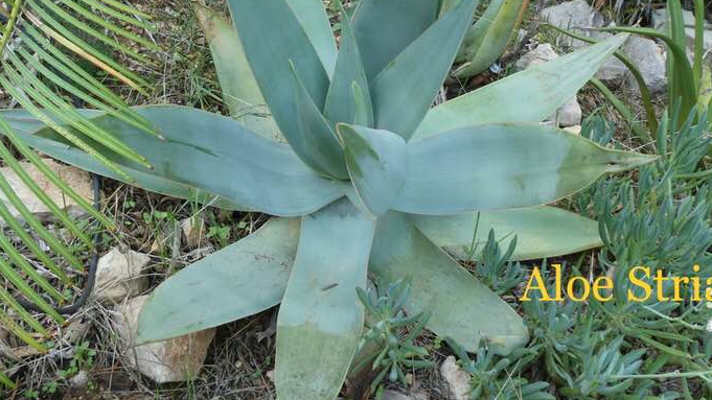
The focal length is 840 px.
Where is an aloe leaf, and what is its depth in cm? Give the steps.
Position in the image: (198, 159)
Endpoints: (6, 121), (342, 190)
Size in pixels = √((342 - 6)² + (190 - 121)²) = 343 px
True size ≈ 38.0 cm
Distance = focal length · true size / size in pixels = 840 · 38.0 / 343 = 93.1 cm
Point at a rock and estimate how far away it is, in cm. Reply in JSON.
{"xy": [47, 188], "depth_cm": 104.8}
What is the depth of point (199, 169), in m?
0.914
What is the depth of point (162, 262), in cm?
100.6
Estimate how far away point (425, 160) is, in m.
0.932
